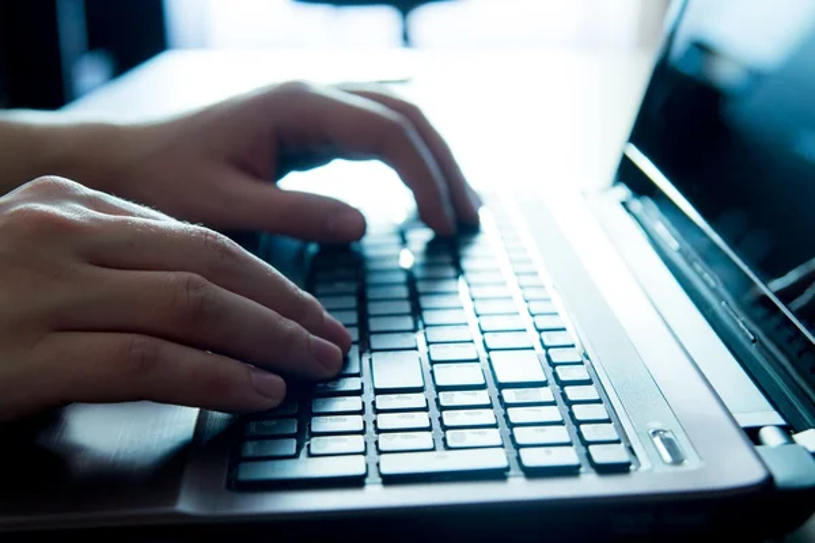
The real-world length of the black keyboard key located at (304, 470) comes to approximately 1.3 in.
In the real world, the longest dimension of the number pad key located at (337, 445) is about 0.6 in.
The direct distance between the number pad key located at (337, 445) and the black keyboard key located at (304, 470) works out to 0.5 in.
